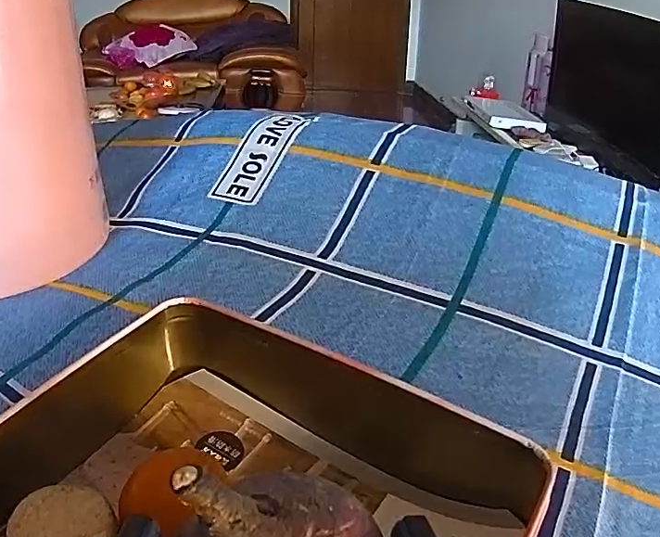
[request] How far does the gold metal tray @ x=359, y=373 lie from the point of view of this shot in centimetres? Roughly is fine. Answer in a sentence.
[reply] I'd say 18 cm.
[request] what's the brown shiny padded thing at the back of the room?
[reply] a leather armchair or sofa
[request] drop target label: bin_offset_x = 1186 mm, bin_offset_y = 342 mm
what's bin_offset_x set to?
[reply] 1186 mm
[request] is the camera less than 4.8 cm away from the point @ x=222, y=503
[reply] no
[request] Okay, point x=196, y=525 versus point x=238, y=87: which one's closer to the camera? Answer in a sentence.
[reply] I'd say point x=196, y=525.
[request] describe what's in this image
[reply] A gold-toned metal tray holding a few roundish items sits on a blue checked cloth next to a pink cylinder, with a brown leather armchair and a dark screen in the room behind.
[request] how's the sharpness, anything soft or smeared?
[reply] somewhat soft, with smeared fine detail
